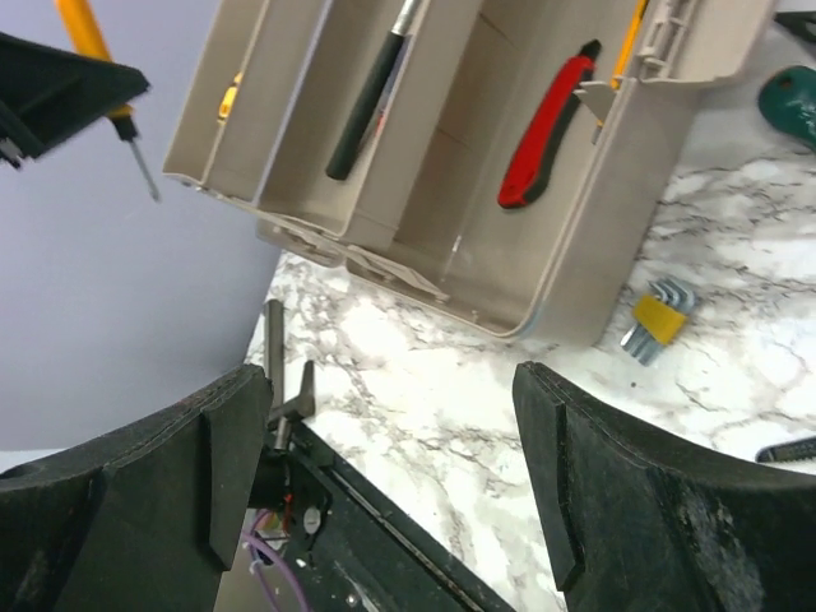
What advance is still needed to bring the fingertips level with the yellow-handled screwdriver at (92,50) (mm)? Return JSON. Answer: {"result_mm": 246}
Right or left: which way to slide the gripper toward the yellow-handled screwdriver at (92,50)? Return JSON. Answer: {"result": "left"}
